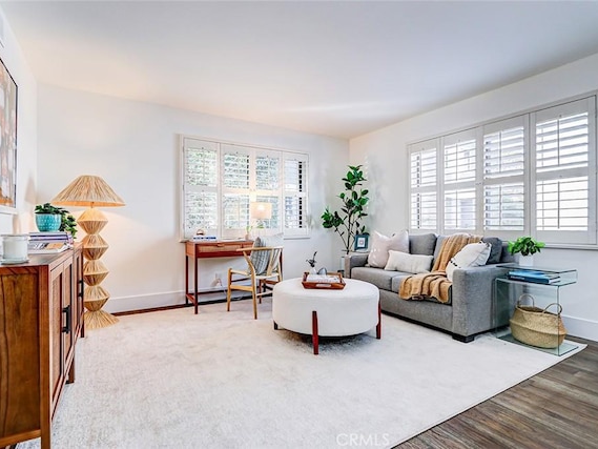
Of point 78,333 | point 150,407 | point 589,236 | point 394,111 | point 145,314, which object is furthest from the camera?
point 394,111

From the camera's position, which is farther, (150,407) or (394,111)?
(394,111)

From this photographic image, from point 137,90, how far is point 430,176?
12.5 ft

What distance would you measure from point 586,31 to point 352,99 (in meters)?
2.07

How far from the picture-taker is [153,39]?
255 centimetres

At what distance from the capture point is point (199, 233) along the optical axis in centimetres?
406

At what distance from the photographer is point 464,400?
192 centimetres

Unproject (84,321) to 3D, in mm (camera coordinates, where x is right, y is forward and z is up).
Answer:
(-2143, 3095, -965)

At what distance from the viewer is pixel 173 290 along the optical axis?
4028mm

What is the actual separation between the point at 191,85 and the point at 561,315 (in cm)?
444

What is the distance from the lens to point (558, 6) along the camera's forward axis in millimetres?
2319

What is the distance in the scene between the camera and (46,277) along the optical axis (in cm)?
114

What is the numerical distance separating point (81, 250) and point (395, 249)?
11.2ft

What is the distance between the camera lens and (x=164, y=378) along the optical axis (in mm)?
2106

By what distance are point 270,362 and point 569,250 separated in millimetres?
2999

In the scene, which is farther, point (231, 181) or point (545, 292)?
point (231, 181)

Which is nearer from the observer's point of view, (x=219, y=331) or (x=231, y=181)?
(x=219, y=331)

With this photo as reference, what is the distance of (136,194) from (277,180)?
203 centimetres

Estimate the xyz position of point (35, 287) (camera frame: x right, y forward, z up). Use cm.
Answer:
(-97, 113, -23)

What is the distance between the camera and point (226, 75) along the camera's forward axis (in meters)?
3.20

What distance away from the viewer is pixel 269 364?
2329mm

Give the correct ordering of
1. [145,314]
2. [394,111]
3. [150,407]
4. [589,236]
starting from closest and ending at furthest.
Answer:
[150,407]
[589,236]
[145,314]
[394,111]

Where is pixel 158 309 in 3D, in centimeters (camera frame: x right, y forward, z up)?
(-172, 383, -104)
